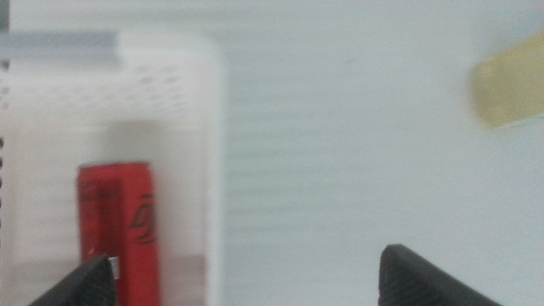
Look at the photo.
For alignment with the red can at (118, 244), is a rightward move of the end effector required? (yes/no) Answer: No.
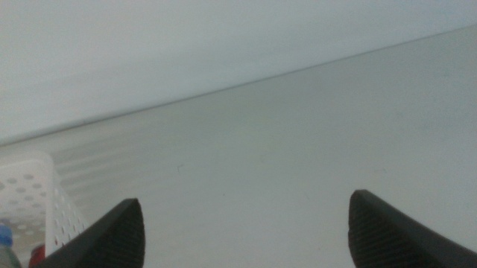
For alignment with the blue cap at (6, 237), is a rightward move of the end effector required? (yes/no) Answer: No.
